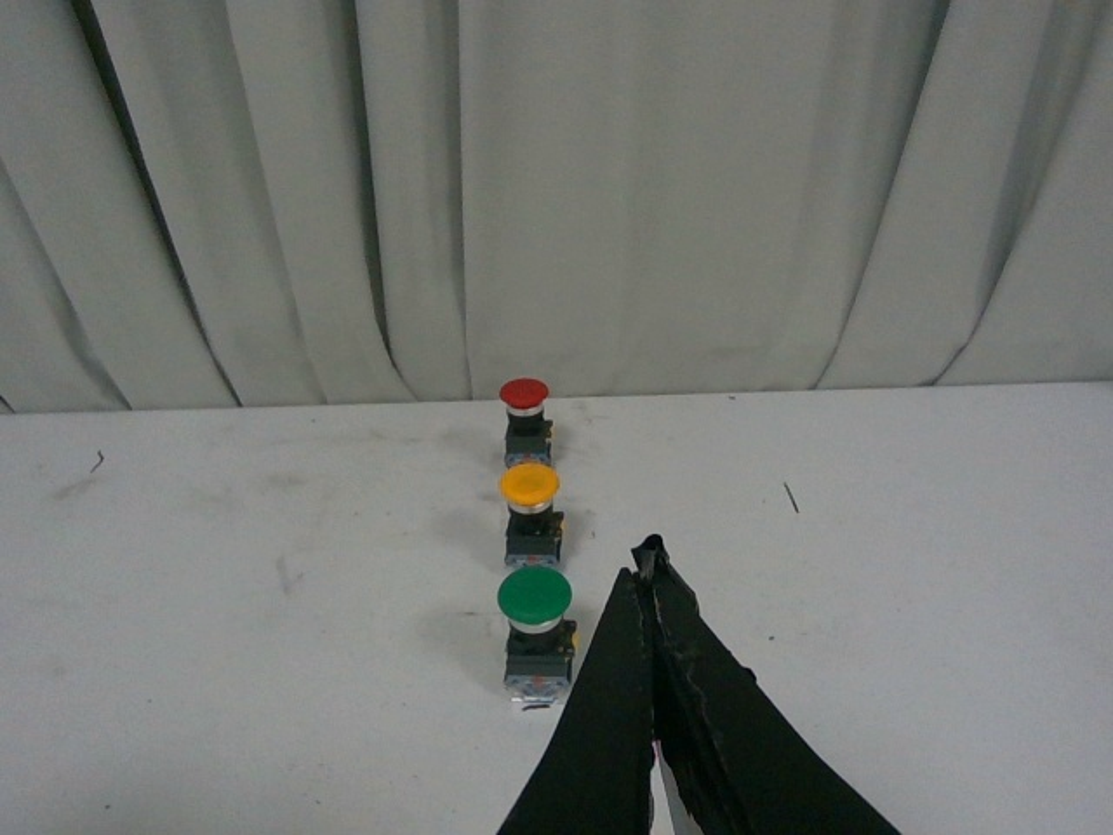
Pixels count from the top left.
The z-distance from the camera to the red button @ (524, 392) is 53.1 cm.
The green button @ (534, 595) sits 35.2 cm from the camera.
The physical width of the yellow cap comes out to 3.5 cm.
